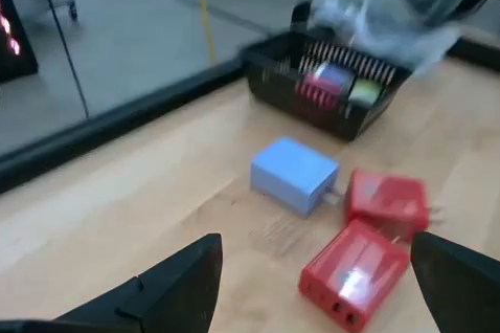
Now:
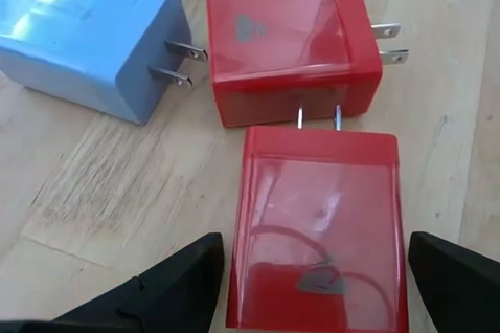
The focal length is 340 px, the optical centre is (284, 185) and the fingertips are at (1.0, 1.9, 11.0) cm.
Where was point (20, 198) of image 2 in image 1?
[243, 231]
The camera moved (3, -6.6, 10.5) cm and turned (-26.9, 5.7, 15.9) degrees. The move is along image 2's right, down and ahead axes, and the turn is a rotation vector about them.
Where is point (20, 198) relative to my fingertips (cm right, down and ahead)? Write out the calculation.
In image 1: (243, 231)
Lens distortion: small
Without the rotation = (243, 231) rotated by (26.9, -5.7, -15.9) degrees = (197, 84)
Shift in x = 197 − 20 = 177 px
Pixels from centre = 197 − 284 = -87 px
Depth = (focal length × move right − pixels from centre × move ahead) ÷ shift = (340 × 3 − (-87) × 10.5) ÷ 177 = (1020 − (-913.5)) ÷ 177 = 1933.5 ÷ 177 = 10.9 cm
Right of the camera = (x − centre x) × depth ÷ focal length = (20 − 284) × 10.9 ÷ 340 = -8.5 cm
Down from the camera = (y − centre y) × depth ÷ focal length = (198 − 185) × 10.9 ÷ 340 = 0.4 cm
From the fingertips = (right, down, depth) − fingertips = (-8.5, 0.4, 10.9) − (1.0, 1.9, 11.0) = (-9.5, -1.5, -0.1) cm
Would the fingertips close on that exact spot? no
